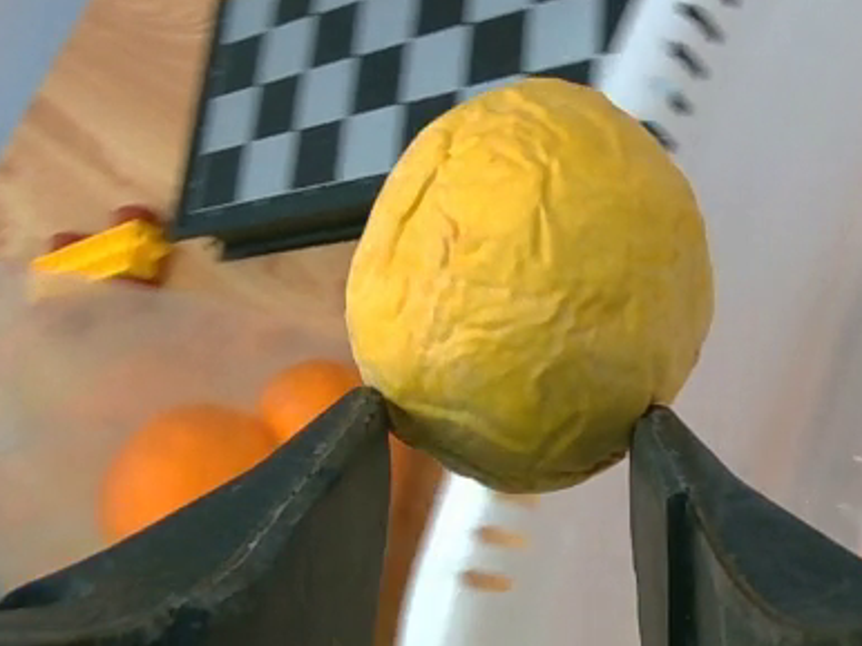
Prompt: Looking at the wrinkled yellow lemon, how wide is it, in centimeters?
Response: 5 cm

Prompt: Report the depth value at the wrinkled yellow lemon. Give it in centimeters.
Response: 13 cm

